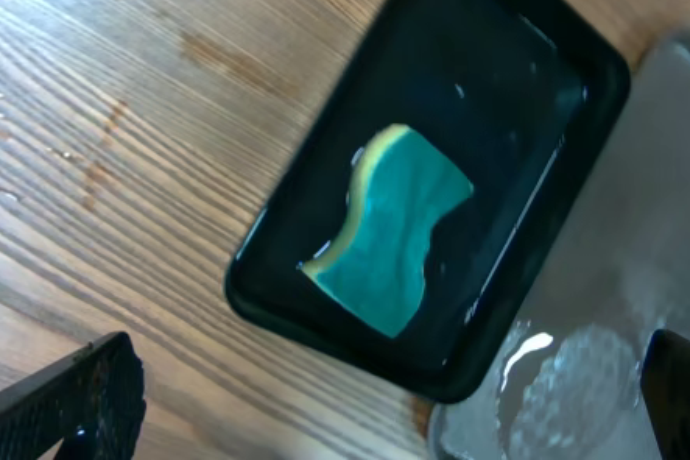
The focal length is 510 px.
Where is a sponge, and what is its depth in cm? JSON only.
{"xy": [391, 225], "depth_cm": 31.5}
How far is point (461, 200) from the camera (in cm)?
33.9
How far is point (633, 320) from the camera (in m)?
0.431
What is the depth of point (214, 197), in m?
0.298
